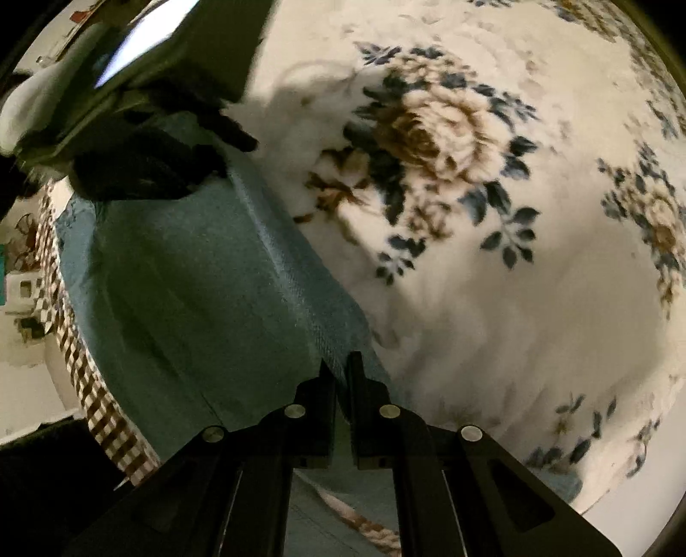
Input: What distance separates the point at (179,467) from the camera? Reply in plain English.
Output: About 4.9 centimetres.
